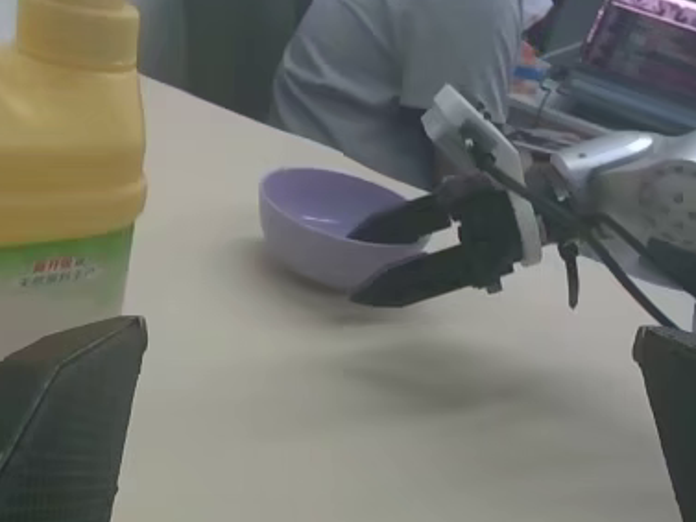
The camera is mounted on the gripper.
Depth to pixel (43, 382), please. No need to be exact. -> 7 cm
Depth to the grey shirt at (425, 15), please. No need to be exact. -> 98 cm
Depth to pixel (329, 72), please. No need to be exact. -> 101 cm
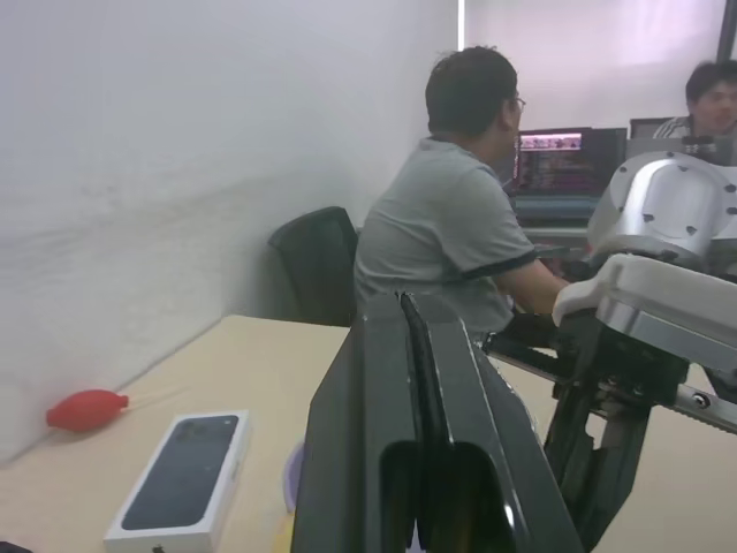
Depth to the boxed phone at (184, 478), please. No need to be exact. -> 42 cm
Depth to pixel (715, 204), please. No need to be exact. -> 23 cm
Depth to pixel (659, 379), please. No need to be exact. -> 18 cm
